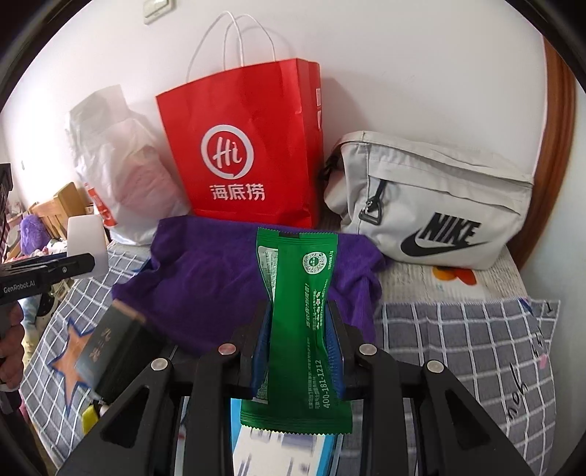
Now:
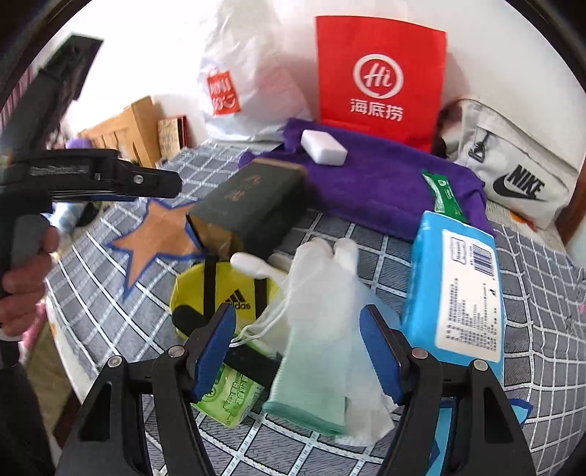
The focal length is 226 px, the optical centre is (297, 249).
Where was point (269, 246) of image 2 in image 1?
hidden
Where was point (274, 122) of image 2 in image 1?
[152, 224]
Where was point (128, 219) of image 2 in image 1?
[58, 341]
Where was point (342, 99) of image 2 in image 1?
[203, 187]
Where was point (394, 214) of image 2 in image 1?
hidden
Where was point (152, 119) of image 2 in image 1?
[79, 205]
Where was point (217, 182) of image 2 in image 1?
[109, 305]
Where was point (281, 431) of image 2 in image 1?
out of view
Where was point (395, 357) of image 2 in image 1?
on the gripper
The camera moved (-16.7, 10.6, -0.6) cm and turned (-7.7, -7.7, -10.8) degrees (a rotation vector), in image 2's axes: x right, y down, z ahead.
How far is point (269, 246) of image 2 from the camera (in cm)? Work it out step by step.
Match in image 1: hidden, so can't triangulate
Depth by eye ≈ 22.7 cm
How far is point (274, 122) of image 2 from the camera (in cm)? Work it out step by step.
Match in image 1: (152, 224)
Lens distortion: too large to triangulate
Depth by eye ≈ 38.4 cm
